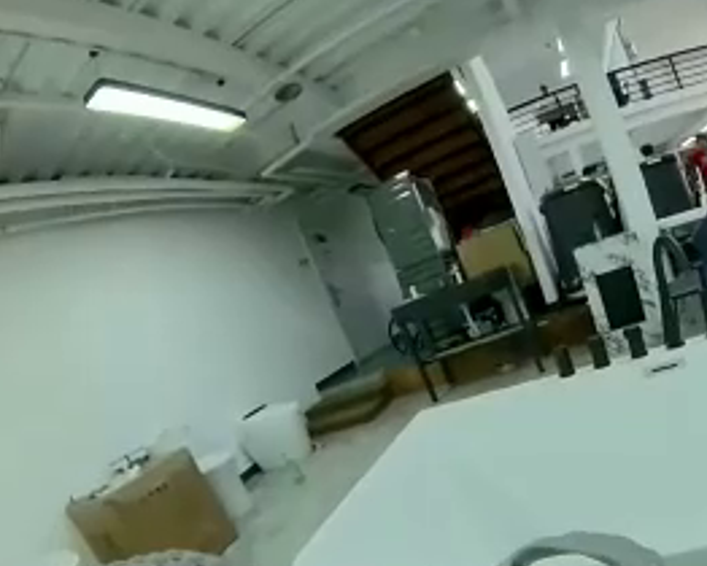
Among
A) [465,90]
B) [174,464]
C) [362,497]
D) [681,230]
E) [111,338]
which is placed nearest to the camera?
[362,497]

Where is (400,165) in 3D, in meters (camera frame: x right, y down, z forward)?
(0.486, -1.316, 4.637)

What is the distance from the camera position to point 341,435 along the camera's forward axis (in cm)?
351.0

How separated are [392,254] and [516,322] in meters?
1.342

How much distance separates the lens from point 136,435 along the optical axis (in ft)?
9.525

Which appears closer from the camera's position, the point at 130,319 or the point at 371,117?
the point at 130,319

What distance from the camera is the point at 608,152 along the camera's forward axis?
272.2cm

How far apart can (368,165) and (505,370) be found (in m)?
2.738

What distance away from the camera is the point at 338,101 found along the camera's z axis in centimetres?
381.3

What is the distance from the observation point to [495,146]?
11.539 feet

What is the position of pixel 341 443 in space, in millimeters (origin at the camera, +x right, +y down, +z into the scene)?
(-146, 1306, 3259)

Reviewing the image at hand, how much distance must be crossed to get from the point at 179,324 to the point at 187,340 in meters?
0.152

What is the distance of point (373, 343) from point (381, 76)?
3384mm

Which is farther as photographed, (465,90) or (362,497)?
(465,90)

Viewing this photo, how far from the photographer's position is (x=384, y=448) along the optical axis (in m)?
2.673

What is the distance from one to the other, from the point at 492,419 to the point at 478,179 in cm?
422.0

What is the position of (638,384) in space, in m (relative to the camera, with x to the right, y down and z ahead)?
(0.625, 0.206, 0.733)

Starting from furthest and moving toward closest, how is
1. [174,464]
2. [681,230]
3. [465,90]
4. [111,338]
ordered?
[465,90] > [111,338] > [681,230] > [174,464]

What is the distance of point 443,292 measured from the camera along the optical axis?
306.1 centimetres

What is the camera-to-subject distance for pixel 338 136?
4.355m

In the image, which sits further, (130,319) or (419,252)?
(419,252)

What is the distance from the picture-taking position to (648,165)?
2802mm

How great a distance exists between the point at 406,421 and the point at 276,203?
10.557 ft
